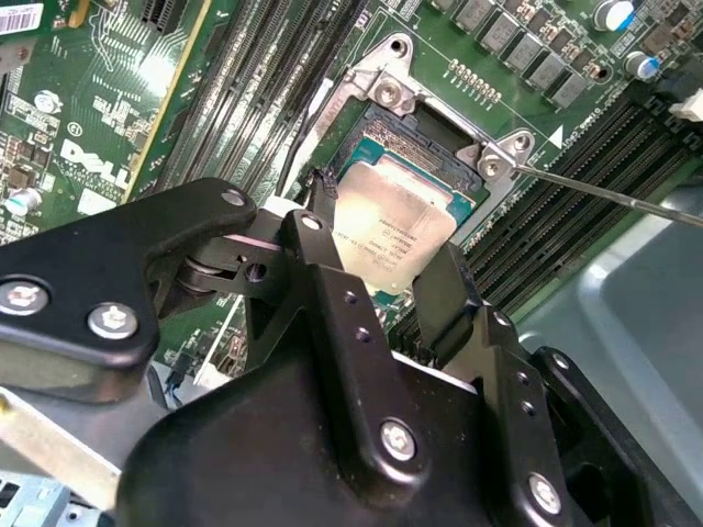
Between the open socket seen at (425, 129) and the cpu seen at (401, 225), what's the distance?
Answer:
approximately 1.4 inches
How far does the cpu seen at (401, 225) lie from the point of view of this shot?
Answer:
approximately 6.0 inches
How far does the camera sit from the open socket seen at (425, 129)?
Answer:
approximately 6.1 inches
